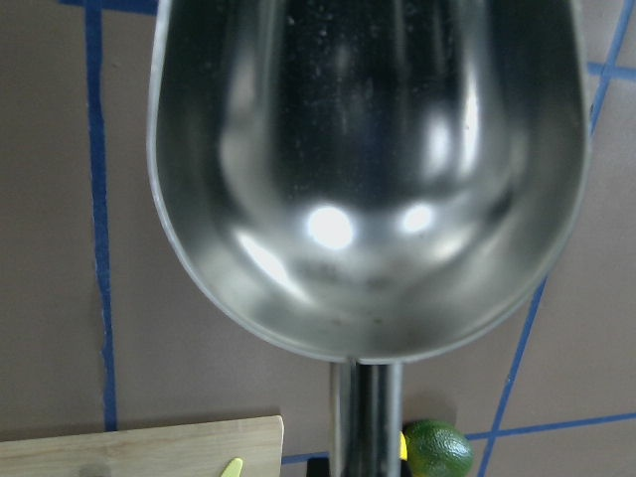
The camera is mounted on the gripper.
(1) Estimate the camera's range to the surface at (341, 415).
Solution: 12.0 cm
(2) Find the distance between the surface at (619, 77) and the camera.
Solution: 39.6 cm
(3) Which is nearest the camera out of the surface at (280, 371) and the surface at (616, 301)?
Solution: the surface at (280, 371)
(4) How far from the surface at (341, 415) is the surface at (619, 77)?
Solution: 41.9 cm
